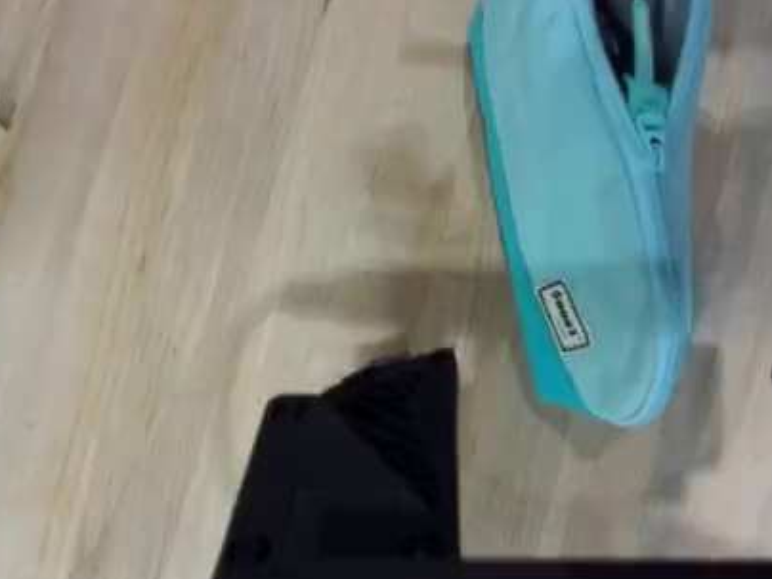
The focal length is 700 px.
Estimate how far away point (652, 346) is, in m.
0.279
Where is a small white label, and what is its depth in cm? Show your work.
Position in the image: (562, 316)
Opposite edges: (550, 283), (577, 349)
Apparent size = √((577 − 550)² + (349 − 283)²) = 71 px
Actual size ≈ 3.2 cm
Distance from the camera = focal length × actual size ÷ apparent size = 700 × 3.2 ÷ 71 = 31.5 cm
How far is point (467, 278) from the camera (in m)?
0.363
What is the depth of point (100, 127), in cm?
36.6
